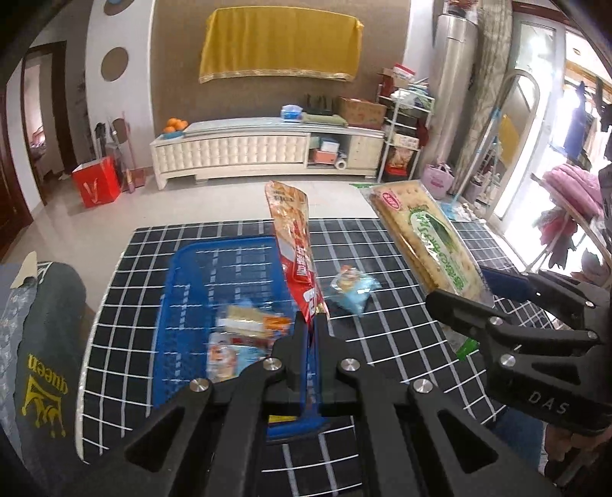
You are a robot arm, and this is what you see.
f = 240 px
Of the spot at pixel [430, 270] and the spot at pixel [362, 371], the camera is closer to the spot at pixel [362, 371].
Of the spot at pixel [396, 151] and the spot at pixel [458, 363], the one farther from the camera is the spot at pixel [396, 151].
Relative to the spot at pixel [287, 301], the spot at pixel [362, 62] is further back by 0.936 meters.
